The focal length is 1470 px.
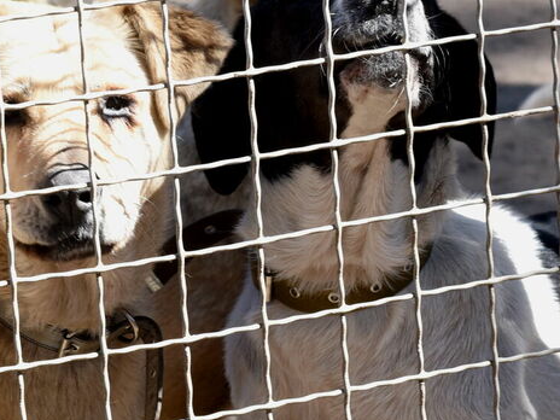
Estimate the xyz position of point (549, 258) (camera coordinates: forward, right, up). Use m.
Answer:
(3.18, 0.56, -0.10)

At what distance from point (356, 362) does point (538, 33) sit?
168 inches

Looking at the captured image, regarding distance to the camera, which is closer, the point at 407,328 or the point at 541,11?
the point at 407,328

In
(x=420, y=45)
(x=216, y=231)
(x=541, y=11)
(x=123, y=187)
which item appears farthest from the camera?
(x=541, y=11)

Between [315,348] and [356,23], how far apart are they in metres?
0.74

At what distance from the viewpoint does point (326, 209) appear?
9.55 feet

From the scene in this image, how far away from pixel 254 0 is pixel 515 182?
215 centimetres

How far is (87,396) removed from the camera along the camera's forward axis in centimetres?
292

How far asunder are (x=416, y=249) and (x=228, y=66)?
27.4 inches

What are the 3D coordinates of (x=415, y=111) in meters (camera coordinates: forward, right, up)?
(2.74, 0.25, 0.18)

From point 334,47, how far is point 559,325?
90cm

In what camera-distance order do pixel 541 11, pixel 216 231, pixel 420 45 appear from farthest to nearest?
pixel 541 11 → pixel 216 231 → pixel 420 45

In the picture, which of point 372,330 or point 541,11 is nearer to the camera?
point 372,330

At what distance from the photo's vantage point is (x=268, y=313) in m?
2.88

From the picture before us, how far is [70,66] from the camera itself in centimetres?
279

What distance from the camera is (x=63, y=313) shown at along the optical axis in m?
2.97

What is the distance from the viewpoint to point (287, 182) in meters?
2.90

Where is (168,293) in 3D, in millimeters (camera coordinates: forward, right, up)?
(3369, -255, -192)

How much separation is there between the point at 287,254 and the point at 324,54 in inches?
26.3

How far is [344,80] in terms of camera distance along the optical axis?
2.56 meters

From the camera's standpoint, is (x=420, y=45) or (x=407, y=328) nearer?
(x=420, y=45)

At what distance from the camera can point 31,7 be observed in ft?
9.29

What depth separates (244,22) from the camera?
250 cm
